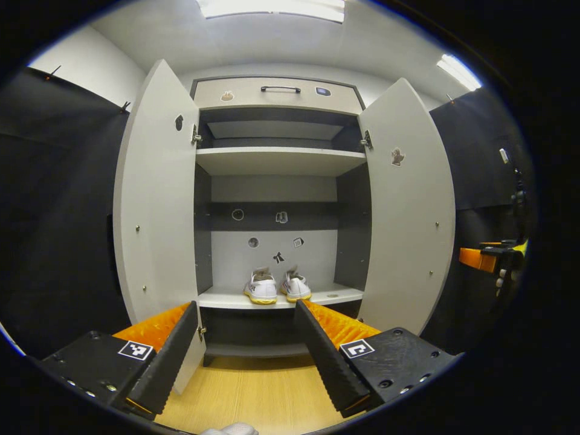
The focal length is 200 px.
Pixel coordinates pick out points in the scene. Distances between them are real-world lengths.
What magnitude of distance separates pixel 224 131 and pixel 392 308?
0.785 meters

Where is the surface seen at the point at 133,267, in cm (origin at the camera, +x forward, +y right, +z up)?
(17.7, -19.4, -7.4)

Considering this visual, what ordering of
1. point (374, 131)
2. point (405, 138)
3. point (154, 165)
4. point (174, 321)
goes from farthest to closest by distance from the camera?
point (374, 131) > point (405, 138) > point (154, 165) > point (174, 321)

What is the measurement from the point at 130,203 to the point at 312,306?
24.0cm

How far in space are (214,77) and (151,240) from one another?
0.560m

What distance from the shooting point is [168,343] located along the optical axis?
69 mm

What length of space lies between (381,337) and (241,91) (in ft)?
2.001

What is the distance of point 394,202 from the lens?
0.401 meters

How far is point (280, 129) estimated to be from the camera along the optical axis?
0.614 metres

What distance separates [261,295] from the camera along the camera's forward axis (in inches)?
17.75

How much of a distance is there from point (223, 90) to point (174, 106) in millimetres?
227

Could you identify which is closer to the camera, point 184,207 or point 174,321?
point 174,321

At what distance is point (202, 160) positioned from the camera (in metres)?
0.464

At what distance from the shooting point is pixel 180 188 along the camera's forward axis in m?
0.339

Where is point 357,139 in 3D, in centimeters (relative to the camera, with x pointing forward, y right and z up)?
(51.9, 21.4, 26.0)

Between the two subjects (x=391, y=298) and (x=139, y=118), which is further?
(x=391, y=298)

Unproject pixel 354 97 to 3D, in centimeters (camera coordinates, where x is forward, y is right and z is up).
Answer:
(46.7, 22.6, 41.2)

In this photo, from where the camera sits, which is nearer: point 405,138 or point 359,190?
point 405,138

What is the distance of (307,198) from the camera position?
28.55 inches

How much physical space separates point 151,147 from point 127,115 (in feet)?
3.308

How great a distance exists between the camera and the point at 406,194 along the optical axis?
0.358m

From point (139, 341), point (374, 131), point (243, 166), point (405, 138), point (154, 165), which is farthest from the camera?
point (243, 166)

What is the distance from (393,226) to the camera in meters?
0.405
